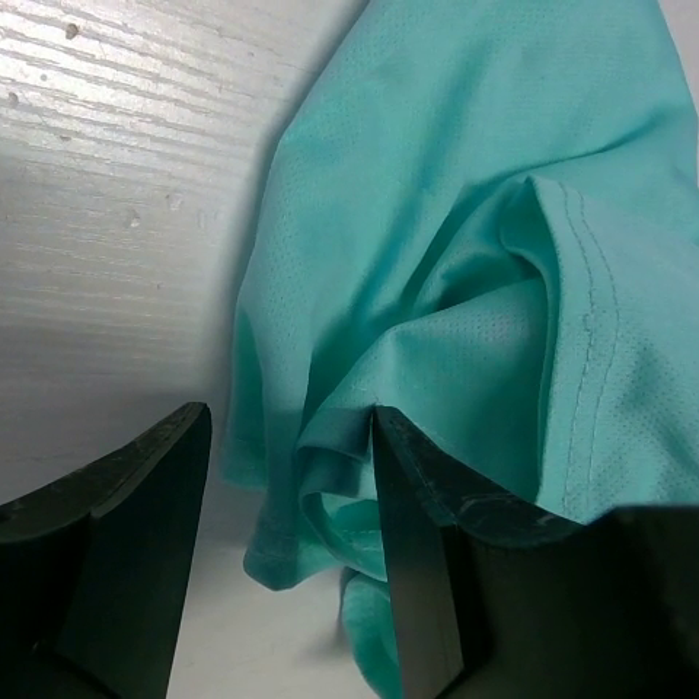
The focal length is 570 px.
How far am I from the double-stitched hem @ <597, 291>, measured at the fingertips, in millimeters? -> It's 88 millimetres.
